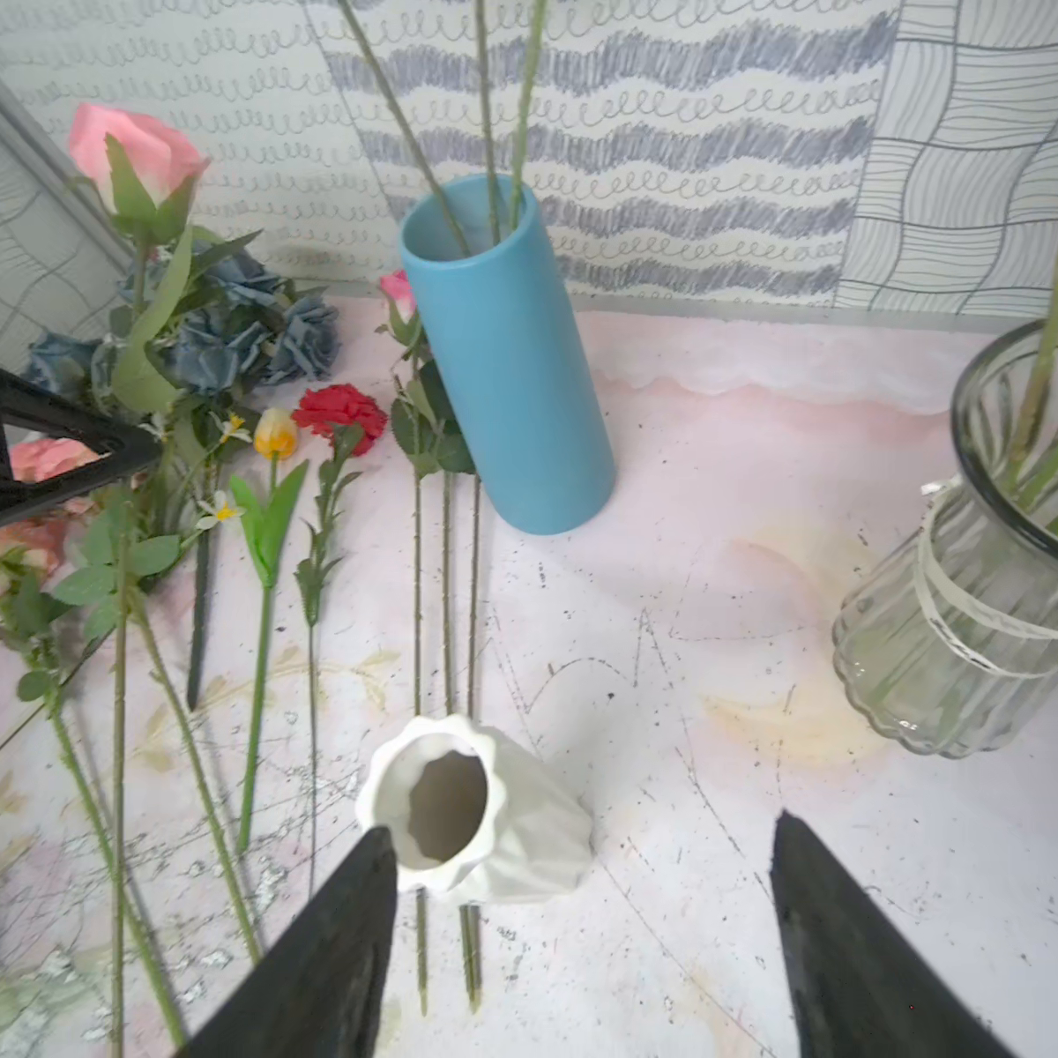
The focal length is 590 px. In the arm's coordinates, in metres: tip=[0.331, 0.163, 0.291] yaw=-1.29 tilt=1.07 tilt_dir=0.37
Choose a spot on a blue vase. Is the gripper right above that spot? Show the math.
Blue vase: pixel (509, 366)
Spot straight below the gripper: (661, 922)
Gap right in the image ~ -0.056 m
Gap up in the image ~ 0.224 m
Image right, in the arm's axes = (cos(yaw), sin(yaw)) = (cos(-1.29), sin(-1.29)) = (0.277, -0.961)
Image up, in the arm's axes = (-sin(yaw), cos(yaw)) = (0.961, 0.277)
Move = gap right * image right + gap up * image up = -0.056 * (0.277, -0.961) + 0.224 * (0.961, 0.277) = (0.200, 0.116) m
New position = tip + move = (0.331, 0.163) + (0.200, 0.116) = (0.531, 0.279) m
Length of the move = sqrt(0.200**2 + 0.116**2) = 0.231 m
Lined up (within 0.02 m)? 0.231 >= 0.02, so no
